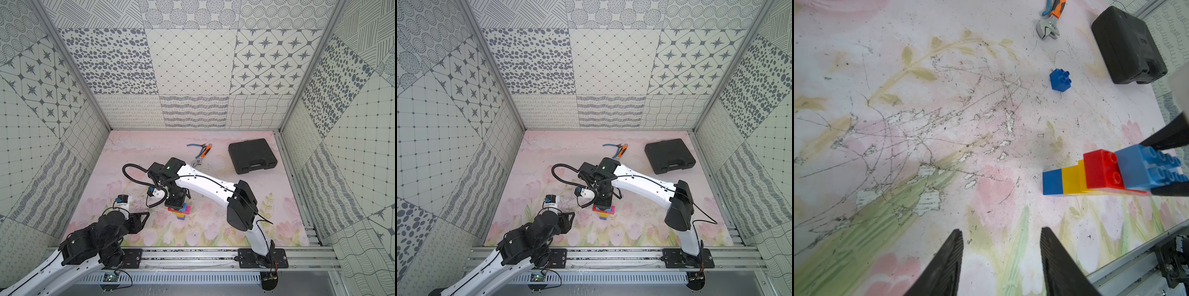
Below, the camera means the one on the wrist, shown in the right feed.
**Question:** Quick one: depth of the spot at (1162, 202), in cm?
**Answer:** Close to 39.1 centimetres.

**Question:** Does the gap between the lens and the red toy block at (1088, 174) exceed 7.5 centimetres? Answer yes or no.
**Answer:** yes

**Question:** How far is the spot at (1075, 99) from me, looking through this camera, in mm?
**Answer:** Looks like 338 millimetres.

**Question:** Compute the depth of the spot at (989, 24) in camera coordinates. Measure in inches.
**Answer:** About 11.1 inches.

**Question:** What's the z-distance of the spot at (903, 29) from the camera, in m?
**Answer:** Roughly 0.215 metres.

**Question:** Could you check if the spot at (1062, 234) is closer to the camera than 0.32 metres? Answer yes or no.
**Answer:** yes

